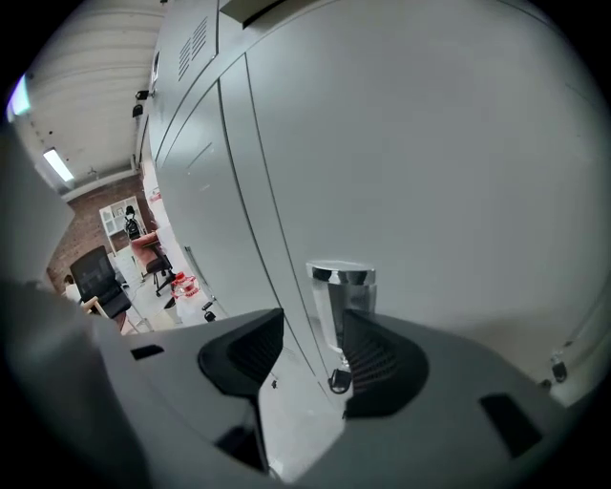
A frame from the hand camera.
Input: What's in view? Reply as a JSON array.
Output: ["gripper with two fingers", "pale grey cabinet or appliance", "shiny metal handle", "office chairs", "brick wall", "ceiling light", "white shelf", "red and white items"]
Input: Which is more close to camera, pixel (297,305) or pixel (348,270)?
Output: It looks like pixel (348,270) is nearer.
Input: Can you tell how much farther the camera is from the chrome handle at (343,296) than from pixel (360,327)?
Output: by 1.0 inches
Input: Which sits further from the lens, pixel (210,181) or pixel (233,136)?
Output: Pixel (210,181) is the more distant one.
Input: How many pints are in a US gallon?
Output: There are 8 US pints in a US gallon.
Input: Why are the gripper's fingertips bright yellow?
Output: They aren't yellow; they're black.
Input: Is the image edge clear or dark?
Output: The corners are dark, with a round fisheye-style vignette around the view.
